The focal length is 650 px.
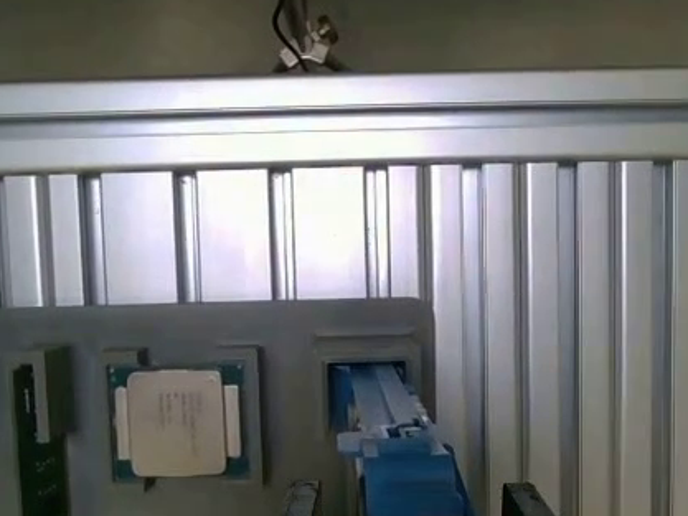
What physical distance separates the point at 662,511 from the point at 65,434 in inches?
9.94

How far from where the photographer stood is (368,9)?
1104 mm

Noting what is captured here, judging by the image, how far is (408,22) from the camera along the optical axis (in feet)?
3.62

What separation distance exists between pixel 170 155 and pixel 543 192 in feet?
0.51

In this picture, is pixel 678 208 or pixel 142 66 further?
pixel 142 66

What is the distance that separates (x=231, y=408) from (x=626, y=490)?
17.0 cm

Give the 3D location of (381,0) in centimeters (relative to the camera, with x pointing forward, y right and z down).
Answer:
(110.4, 6.4, -42.6)

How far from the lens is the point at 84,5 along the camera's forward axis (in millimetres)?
1123

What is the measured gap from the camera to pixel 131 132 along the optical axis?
27.3 cm

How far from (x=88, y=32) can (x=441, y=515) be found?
1.19m

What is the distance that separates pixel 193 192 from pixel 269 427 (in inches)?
4.02

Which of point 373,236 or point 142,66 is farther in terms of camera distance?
point 142,66

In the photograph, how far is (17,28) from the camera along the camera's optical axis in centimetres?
112.5

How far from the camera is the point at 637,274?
269mm

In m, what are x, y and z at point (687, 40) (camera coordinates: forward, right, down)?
(1.093, 0.578, -0.366)

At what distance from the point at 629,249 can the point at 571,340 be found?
45 millimetres

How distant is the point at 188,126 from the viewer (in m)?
0.27

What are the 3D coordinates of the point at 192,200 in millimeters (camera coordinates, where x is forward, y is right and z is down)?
(273, -63, -24)

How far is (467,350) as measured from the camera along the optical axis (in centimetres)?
26.9

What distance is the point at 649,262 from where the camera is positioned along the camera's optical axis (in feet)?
0.88

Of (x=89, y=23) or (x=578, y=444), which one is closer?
(x=578, y=444)
